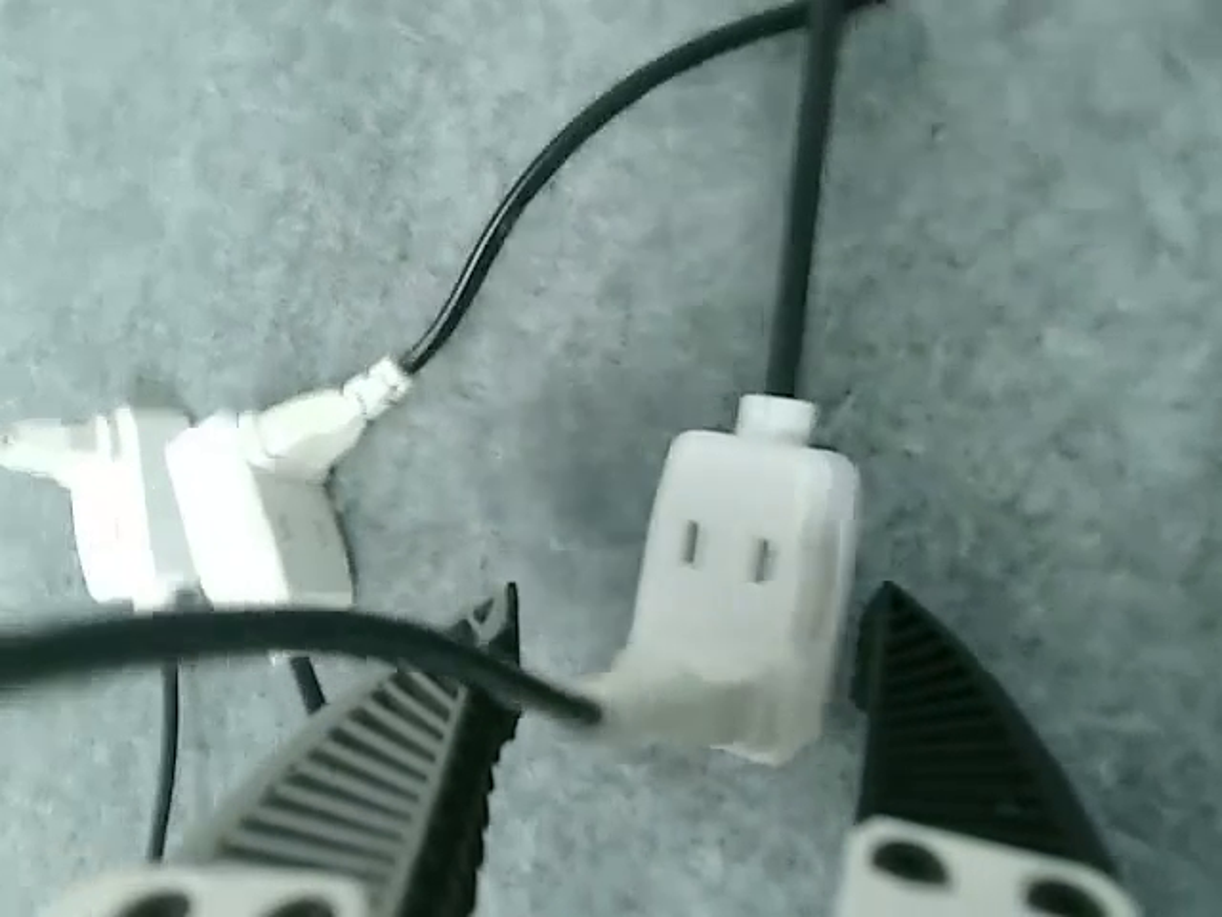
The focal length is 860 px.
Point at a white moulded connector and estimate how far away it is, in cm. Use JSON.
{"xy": [728, 660], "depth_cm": 13.4}
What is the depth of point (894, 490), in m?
0.142
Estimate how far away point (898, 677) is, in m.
0.105
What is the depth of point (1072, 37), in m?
0.130
